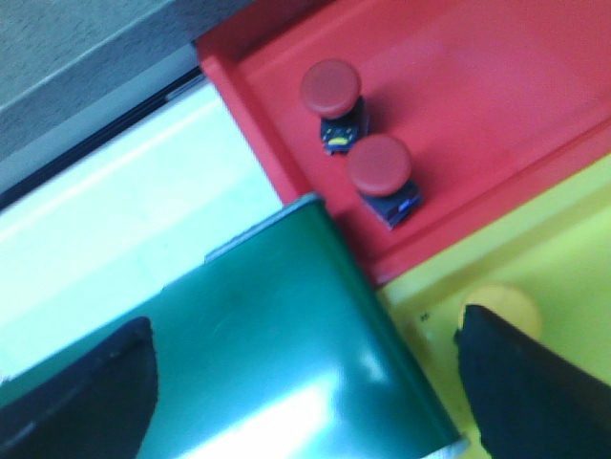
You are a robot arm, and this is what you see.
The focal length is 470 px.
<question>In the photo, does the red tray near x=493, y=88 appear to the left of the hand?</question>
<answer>no</answer>
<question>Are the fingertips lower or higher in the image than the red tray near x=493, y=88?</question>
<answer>lower</answer>
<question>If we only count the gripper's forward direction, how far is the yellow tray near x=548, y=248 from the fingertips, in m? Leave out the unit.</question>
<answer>0.178</answer>
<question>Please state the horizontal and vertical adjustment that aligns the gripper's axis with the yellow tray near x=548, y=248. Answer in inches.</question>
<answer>6.0 right, then 2.1 down</answer>
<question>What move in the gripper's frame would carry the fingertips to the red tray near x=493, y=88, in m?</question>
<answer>0.130 right, then 0.039 up, then 0.250 forward</answer>
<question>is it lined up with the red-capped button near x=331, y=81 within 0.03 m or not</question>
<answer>no</answer>
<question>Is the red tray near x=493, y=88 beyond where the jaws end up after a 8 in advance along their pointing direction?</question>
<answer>yes</answer>
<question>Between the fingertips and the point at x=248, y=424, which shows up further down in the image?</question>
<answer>the point at x=248, y=424</answer>
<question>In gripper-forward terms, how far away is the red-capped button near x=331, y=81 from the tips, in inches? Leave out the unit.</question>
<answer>7.8</answer>
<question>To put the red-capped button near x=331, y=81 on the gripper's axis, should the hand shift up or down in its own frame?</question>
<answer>up</answer>
